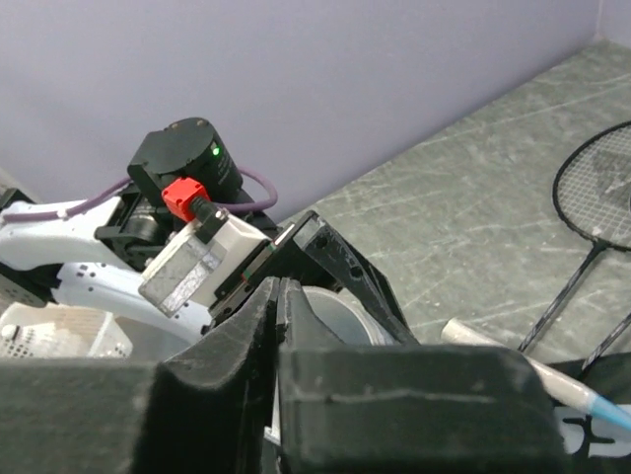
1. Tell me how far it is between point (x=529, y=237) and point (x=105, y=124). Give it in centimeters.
I'd say 64.6 centimeters.
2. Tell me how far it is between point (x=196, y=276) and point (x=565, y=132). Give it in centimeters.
I'd say 66.7 centimeters.
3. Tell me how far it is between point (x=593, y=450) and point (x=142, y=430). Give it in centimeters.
I'd say 51.1 centimeters.
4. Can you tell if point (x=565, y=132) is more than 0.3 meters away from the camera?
Yes.
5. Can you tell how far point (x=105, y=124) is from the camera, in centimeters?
64.9 centimeters from the camera.
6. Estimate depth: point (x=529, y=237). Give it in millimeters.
I'd say 595 millimeters.
